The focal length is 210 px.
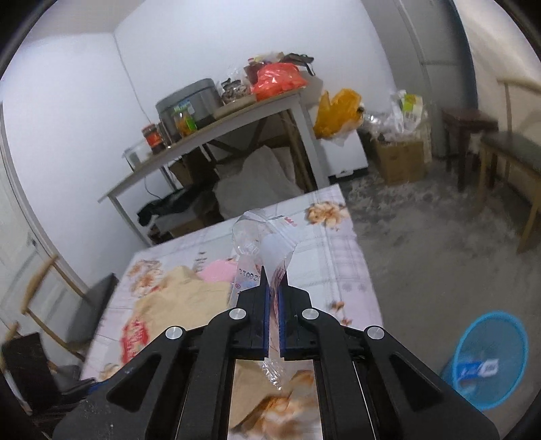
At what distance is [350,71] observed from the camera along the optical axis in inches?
55.49

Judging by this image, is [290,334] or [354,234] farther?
[354,234]

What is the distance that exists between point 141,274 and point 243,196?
808mm

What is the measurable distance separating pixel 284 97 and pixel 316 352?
0.670m

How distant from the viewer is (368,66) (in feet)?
4.427

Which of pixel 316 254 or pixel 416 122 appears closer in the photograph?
pixel 316 254

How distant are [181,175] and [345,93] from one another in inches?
59.29

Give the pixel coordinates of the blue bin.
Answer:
[490,358]

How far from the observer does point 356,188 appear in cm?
133.4

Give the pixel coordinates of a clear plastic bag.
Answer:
[262,244]

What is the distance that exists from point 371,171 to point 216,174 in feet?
3.718

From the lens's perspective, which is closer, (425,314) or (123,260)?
(425,314)

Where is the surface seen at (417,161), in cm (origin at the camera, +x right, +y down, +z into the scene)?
(87.8, -38.1, 104.8)

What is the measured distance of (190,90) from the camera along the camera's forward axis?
641 mm

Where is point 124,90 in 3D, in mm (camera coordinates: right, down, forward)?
(-1730, -1503, 1512)

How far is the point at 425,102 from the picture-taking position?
102.7cm

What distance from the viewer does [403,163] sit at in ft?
3.540

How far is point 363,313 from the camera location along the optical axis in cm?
22.9

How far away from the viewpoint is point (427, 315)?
0.530 m
